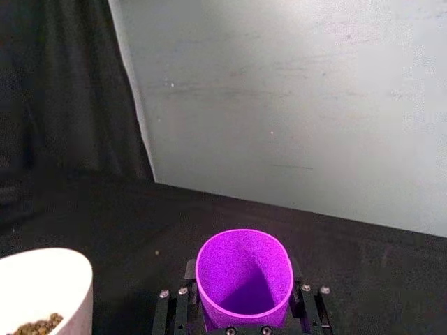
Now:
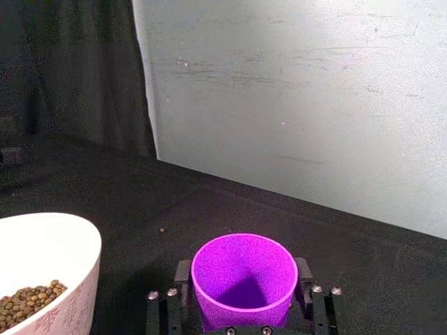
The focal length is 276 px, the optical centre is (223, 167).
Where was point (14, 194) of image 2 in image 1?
[14, 230]
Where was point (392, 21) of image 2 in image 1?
[362, 28]
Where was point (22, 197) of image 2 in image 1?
[22, 232]
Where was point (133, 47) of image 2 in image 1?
[121, 73]
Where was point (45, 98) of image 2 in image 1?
[39, 131]
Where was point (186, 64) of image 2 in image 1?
[173, 85]
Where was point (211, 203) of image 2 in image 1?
[205, 220]
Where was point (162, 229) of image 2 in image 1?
[157, 252]
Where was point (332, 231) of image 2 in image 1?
[322, 237]
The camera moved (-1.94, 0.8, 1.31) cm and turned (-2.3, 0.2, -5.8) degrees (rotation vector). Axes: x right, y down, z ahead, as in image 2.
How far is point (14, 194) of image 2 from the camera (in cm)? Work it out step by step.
In image 1: (14, 230)
Lens distortion: small
With the camera's turn undone = (14, 230) rotated by (2.3, -0.2, 5.8) degrees = (9, 197)
Parallax in x = 9 - 14 = -5 px, too small to triangulate
Estimated depth ≈ 43.9 cm
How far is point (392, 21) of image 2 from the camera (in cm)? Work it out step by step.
In image 1: (362, 28)
Lens distortion: small
With the camera's turn undone = (362, 28) rotated by (2.3, -0.2, 5.8) degrees = (378, 29)
Parallax in x = 378 - 392 = -14 px
Pixels from centre = 378 - 223 = 155 px
Depth = (focal length × move right - pixels from centre × move ahead) / parallax = (276 × (-1.94) - 155 × 1.31) / (-14) = (-535.44 - 203.05) / (-14) = -738.49 / (-14) = 52.7 cm
